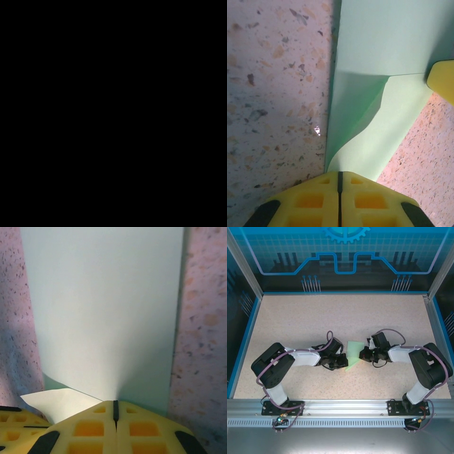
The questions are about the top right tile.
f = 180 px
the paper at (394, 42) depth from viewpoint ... 8.9 centimetres
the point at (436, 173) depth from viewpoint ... 17.4 centimetres
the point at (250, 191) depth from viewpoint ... 6.8 centimetres
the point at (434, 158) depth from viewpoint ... 16.0 centimetres
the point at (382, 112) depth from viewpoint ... 9.9 centimetres
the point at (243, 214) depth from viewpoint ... 6.9 centimetres
